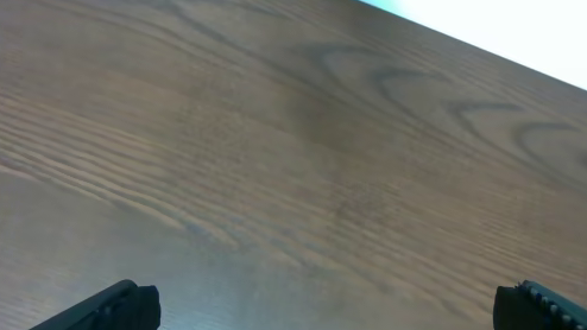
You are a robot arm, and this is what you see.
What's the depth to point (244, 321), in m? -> 0.413
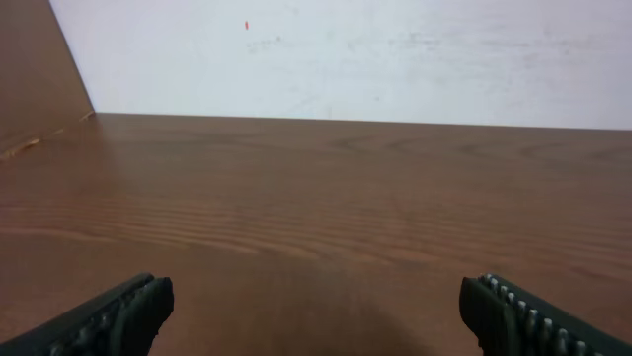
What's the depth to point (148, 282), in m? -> 0.088
